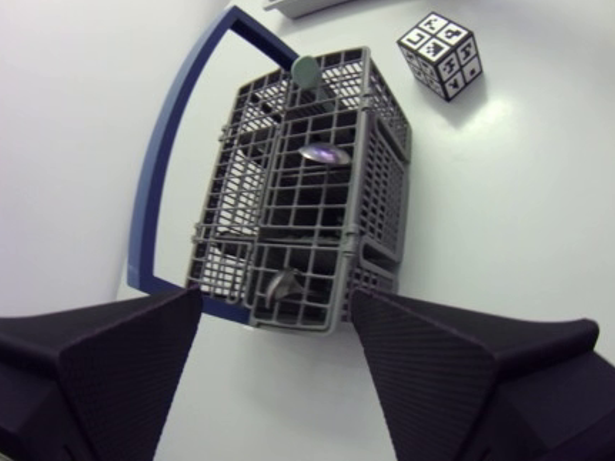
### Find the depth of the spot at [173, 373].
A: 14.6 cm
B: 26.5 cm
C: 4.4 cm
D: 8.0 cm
D

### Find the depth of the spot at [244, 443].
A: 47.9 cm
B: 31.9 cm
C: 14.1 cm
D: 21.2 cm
B

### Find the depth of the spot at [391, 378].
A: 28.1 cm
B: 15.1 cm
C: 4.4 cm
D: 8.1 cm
D

